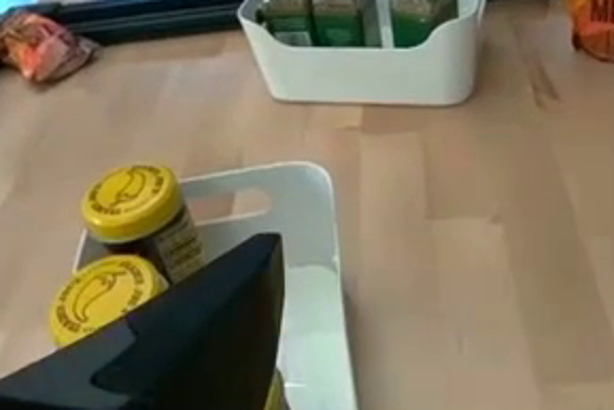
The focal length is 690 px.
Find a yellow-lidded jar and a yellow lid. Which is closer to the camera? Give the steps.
Yellow-lidded jar: at (134, 215), depth ≈ 33.2 cm
Yellow lid: at (115, 281), depth ≈ 29.6 cm
Compare the depths: 29.6 < 33.2
Answer: yellow lid
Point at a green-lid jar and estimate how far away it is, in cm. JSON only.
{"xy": [423, 3], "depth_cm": 52.4}
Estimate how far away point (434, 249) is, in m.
0.443
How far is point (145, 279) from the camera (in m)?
0.295
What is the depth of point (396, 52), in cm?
52.9
